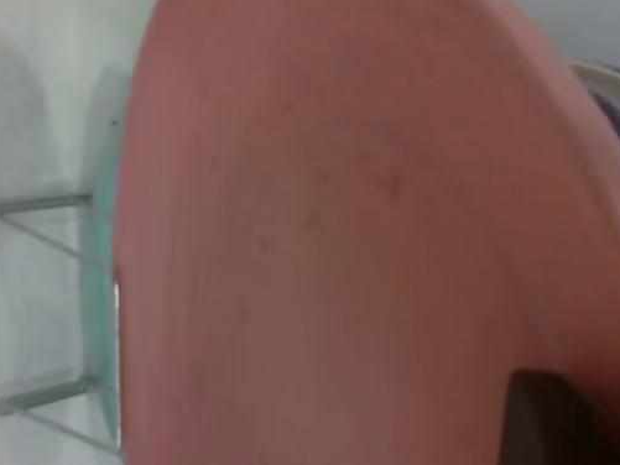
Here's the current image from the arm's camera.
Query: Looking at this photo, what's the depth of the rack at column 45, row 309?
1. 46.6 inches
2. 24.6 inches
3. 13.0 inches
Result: 3
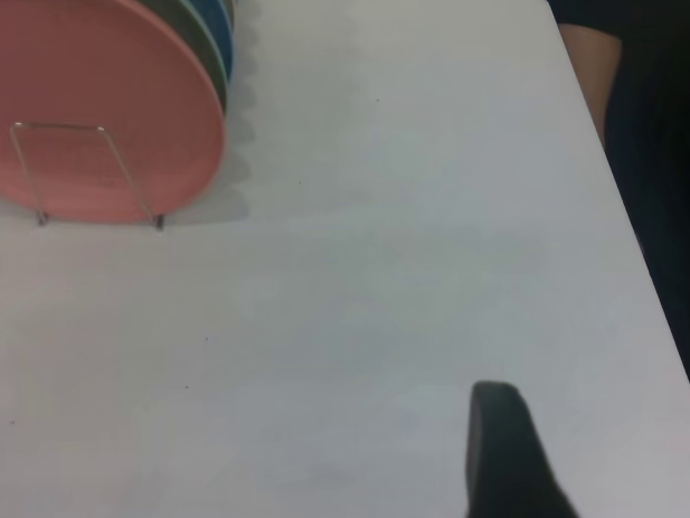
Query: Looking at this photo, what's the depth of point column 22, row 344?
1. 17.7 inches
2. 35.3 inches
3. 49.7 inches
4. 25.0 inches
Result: 1
